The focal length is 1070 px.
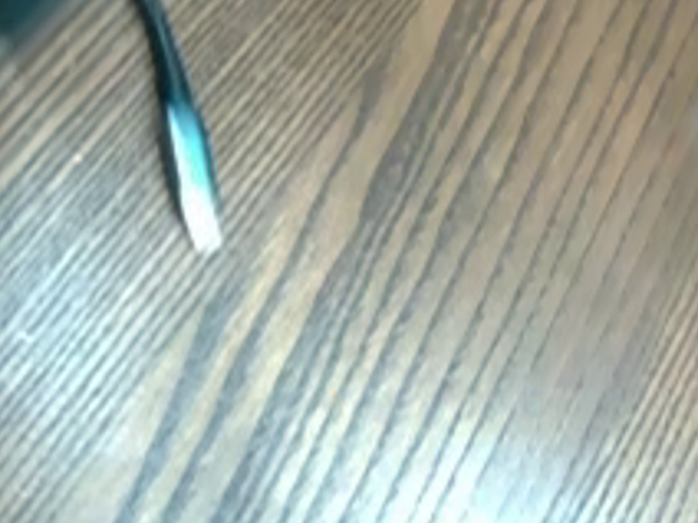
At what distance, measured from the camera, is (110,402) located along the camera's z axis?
0.252 meters

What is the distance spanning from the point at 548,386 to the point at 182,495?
0.349 ft

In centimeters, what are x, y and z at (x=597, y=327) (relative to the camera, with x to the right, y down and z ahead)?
(7.1, 1.8, 31.2)

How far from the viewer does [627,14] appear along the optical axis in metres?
0.323

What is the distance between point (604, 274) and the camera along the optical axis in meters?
0.313

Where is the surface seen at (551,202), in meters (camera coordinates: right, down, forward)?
(0.058, -0.017, 0.307)

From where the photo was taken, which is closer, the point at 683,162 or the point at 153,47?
the point at 153,47

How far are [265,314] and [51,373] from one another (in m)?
0.053

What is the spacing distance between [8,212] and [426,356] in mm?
113

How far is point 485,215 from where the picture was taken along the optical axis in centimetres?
29.8

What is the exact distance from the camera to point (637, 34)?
1.061 ft

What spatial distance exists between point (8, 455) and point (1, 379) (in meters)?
0.017

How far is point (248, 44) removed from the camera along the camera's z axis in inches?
10.65

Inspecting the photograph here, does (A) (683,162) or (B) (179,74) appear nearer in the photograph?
(B) (179,74)

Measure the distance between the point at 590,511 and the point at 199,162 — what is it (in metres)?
0.146

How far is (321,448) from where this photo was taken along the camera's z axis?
0.898 feet

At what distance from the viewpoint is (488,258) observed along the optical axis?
0.297 meters

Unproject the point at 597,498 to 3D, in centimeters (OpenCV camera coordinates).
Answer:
(6.9, 6.5, 30.8)

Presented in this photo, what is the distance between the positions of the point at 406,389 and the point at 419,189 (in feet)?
0.174

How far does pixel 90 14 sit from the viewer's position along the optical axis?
25.3 centimetres
